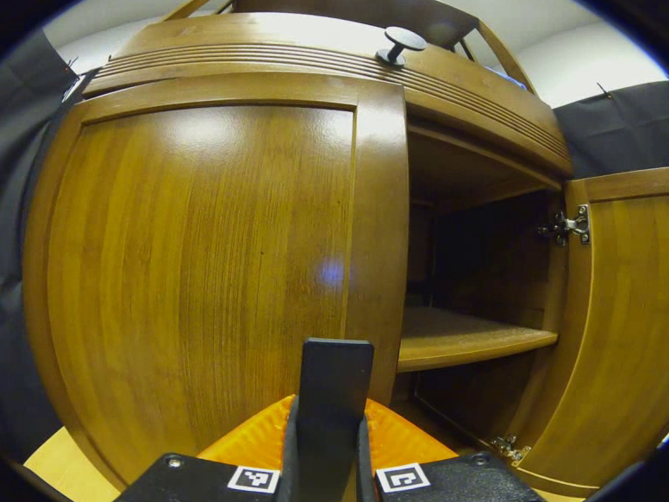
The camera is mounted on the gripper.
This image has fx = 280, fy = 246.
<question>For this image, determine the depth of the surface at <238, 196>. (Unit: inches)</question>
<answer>Depth: 5.8 in.</answer>
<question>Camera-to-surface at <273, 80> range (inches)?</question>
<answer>I'd estimate 5.9 in.</answer>
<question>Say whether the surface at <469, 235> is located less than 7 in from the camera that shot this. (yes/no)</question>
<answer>No.</answer>
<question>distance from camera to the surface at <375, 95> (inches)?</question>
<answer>Roughly 6.4 in.</answer>
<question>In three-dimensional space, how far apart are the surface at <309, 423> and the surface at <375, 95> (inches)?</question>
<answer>~8.9 in</answer>
